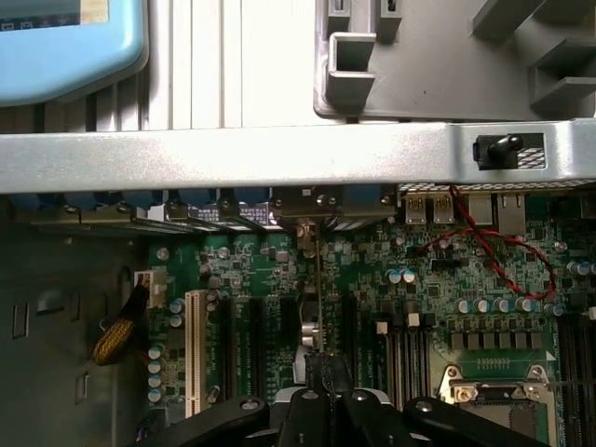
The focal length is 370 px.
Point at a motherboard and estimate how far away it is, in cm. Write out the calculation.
Pixel: (425, 321)
Opposite edges: (149, 317), (589, 321)
Apparent size = sqrt((589 - 149)^2 + (321 - 317)^2) = 440 px
Real size: about 28.4 cm
Depth = focal length * real size / apparent size = 370 * 28.4 / 440 = 23.9 cm
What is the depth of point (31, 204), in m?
0.13
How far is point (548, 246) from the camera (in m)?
0.25
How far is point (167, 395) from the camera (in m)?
0.24
